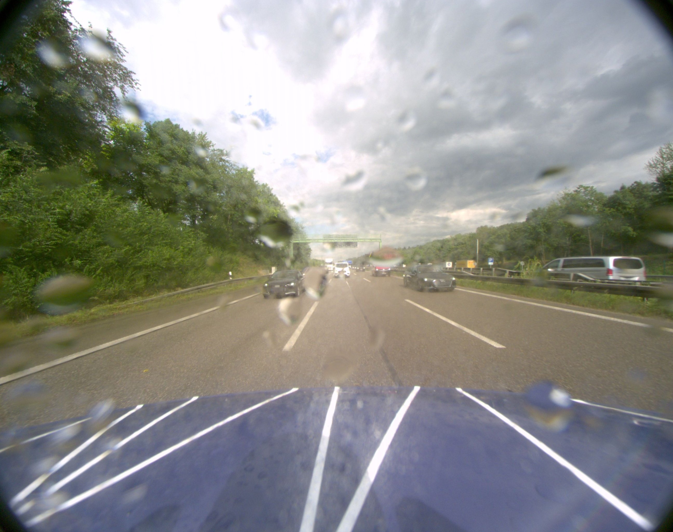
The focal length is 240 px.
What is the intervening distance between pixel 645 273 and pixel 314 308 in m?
14.5

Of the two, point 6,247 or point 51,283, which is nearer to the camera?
point 6,247

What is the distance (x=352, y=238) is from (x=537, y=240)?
57390mm

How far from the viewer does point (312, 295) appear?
43.4 ft

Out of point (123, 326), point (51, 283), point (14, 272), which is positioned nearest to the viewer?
point (123, 326)

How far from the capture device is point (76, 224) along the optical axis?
11.1 meters

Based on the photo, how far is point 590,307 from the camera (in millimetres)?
7295

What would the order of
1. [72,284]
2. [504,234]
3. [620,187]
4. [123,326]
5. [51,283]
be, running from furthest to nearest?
1. [504,234]
2. [620,187]
3. [72,284]
4. [51,283]
5. [123,326]

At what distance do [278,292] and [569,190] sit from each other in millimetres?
68670

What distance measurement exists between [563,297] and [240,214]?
32.4 metres

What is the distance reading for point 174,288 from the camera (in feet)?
52.3

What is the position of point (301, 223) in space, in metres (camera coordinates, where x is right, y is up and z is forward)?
(-11.22, 14.16, 73.62)

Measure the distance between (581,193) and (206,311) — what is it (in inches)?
2460

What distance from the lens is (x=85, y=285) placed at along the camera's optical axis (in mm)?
10009

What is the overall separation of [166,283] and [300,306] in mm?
10571

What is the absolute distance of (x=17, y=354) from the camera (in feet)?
16.7

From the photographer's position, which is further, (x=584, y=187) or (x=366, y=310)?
(x=584, y=187)

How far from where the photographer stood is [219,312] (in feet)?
29.6

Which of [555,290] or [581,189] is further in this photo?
[581,189]

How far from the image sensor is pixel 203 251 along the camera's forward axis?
22.0 metres

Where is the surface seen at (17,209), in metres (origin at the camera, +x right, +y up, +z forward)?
(-12.73, 2.35, 9.37)

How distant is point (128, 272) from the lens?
12.6 meters

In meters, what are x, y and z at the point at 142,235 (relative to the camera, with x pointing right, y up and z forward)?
(-12.25, 2.06, 14.82)
